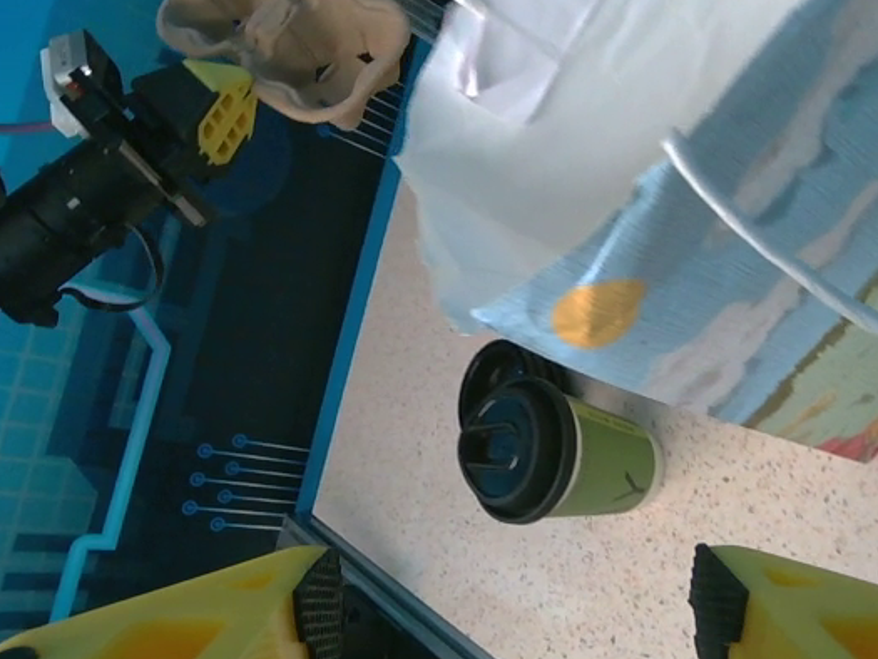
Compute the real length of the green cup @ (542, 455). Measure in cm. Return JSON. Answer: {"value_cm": 12.9}
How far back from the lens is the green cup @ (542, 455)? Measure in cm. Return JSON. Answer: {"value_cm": 36.7}
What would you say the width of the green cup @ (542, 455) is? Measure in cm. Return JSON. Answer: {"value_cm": 7.6}
